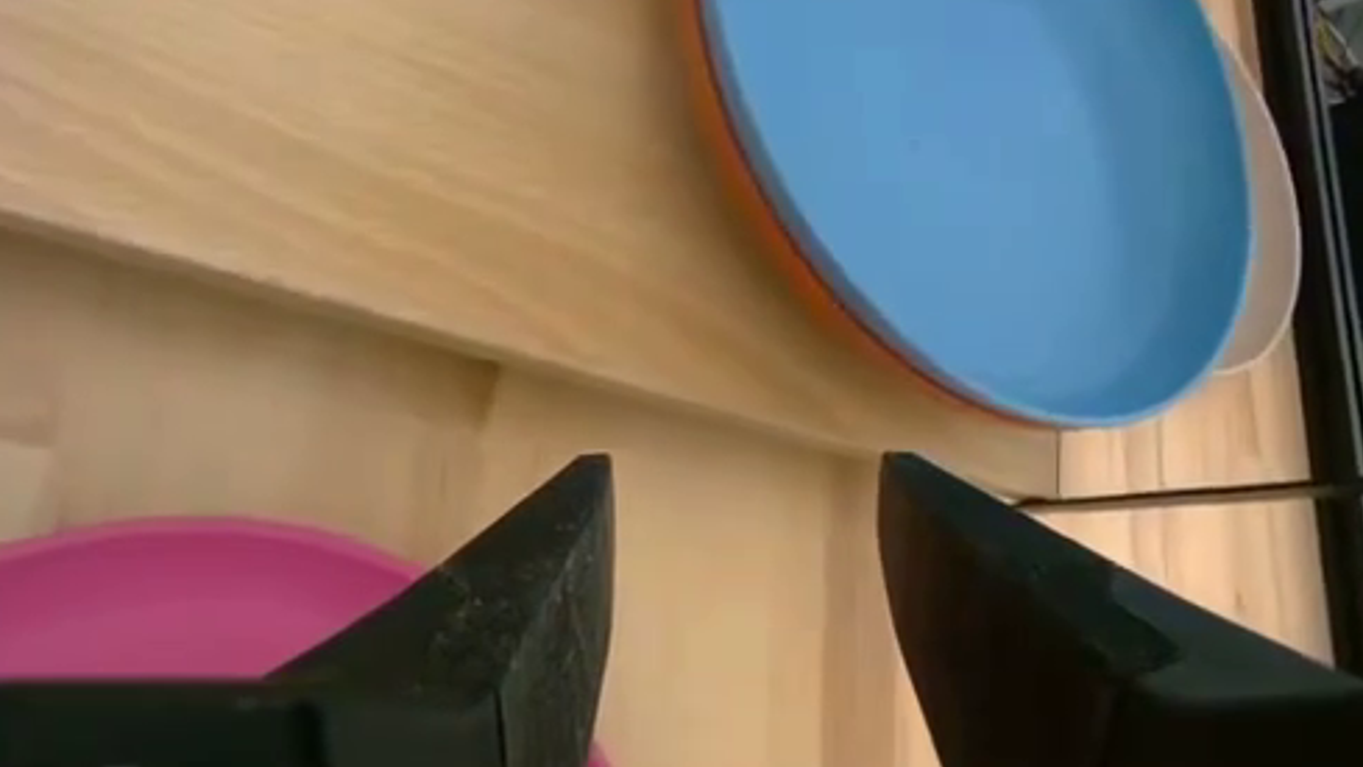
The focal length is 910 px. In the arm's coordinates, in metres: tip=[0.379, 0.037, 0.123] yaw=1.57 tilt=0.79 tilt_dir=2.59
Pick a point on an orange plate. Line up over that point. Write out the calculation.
Orange plate: at (767, 221)
Where the gripper would land: (513, 536)
Gap right in the picture ≈ 0.048 m
Gap up in the picture ≈ 0.070 m
Picture right, in the arm's axes = (cos(yaw), sin(yaw)) = (cos(1.57), sin(1.57)) = (0.001, 1.000)
Picture up, in the arm's axes = (-sin(yaw), cos(yaw)) = (-1.000, 0.001)
Move = gap right × picture right + gap up × picture up = 0.048 × (0.001, 1.000) + 0.070 × (-1.000, 0.001) = (-0.070, 0.048) m
Target = tip + move = (0.379, 0.037) + (-0.070, 0.048) = (0.309, 0.085) m
Length of the move = √((-0.070)² + 0.048²) = 0.085 m
Lined up before the move (within 0.02 m)? 0.085 ≥ 0.02, so no
